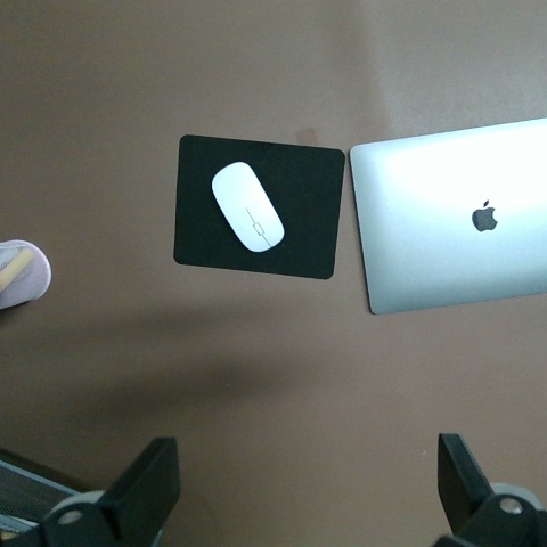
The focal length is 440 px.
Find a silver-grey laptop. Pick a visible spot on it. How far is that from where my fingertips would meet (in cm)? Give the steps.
Where the fingertips would meet: pixel (310, 445), depth ≈ 16.4 cm
Silver-grey laptop: pixel (486, 213), depth ≈ 53.8 cm
Ahead = object depth − fingertip depth = 53.8 − 16.4 = 37.4 cm
Right of the fingertips ≈ 19.0 cm
Down from the fingertips ≈ -14.1 cm
Distance = √(ahead² + right² + down²) = √(37.4² + 19.0² + (-14.1)²) = 44.3 cm
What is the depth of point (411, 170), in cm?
53.3
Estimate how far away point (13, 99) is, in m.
0.54
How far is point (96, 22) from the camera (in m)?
0.53
